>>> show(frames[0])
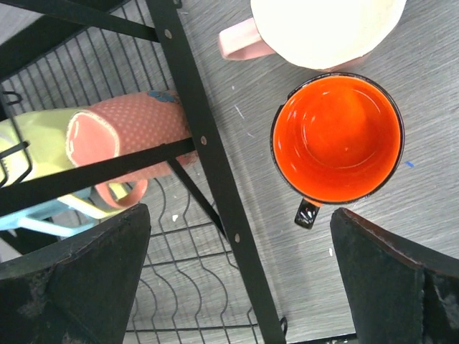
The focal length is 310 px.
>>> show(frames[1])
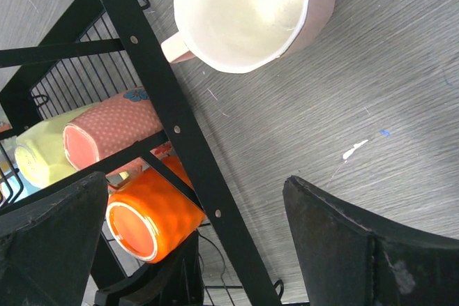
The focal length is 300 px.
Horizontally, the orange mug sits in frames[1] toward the left.
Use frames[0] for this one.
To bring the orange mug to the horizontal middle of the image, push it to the left.
